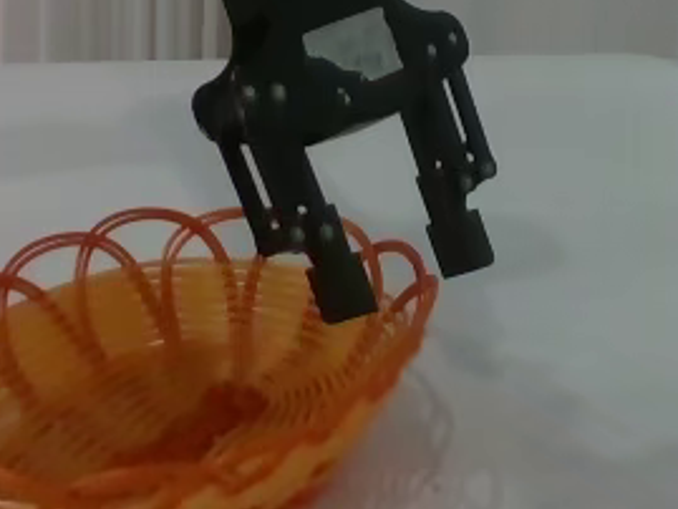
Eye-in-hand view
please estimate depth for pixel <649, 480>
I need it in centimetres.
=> 42.6 centimetres.
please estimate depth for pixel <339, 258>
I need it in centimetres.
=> 38.2 centimetres.
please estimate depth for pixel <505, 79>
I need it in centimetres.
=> 79.7 centimetres.
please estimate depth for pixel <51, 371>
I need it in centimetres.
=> 42.9 centimetres.
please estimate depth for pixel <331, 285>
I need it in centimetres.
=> 38.3 centimetres.
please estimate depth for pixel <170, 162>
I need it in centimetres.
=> 63.9 centimetres.
